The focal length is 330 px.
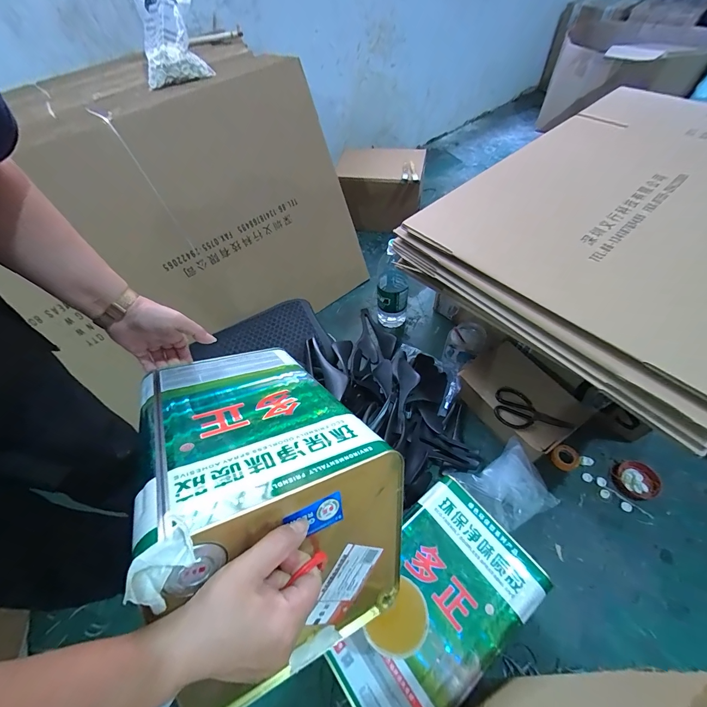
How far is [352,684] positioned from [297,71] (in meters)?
1.411

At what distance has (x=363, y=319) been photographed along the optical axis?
4.015 ft

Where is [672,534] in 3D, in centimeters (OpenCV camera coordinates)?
(71.4, 40.4, 73.3)

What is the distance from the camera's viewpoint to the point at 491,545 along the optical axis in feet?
1.861

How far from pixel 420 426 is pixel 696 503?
0.645 metres

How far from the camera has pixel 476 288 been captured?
0.691 meters

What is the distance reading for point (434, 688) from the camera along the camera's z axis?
474mm

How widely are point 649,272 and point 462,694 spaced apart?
1.152 metres

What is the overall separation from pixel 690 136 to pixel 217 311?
1312 millimetres

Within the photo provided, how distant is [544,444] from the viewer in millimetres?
761

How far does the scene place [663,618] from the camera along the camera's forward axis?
647 millimetres

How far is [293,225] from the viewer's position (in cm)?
109.0

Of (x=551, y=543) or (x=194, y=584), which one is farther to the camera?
(x=551, y=543)

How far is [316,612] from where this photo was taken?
13.43 inches

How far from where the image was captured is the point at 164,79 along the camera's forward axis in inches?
32.69

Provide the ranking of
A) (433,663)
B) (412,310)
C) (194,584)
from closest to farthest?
(194,584) < (433,663) < (412,310)

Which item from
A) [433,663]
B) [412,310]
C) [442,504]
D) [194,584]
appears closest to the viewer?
[194,584]

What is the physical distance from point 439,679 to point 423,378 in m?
0.649

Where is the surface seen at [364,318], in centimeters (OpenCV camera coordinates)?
(4.2, -12.9, 122.5)

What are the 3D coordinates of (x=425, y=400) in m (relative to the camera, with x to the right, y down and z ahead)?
(0.210, 0.136, 0.956)

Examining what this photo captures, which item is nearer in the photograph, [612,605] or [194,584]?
[194,584]

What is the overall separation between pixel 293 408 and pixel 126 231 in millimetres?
792

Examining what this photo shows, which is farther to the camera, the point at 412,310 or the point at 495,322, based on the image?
the point at 412,310
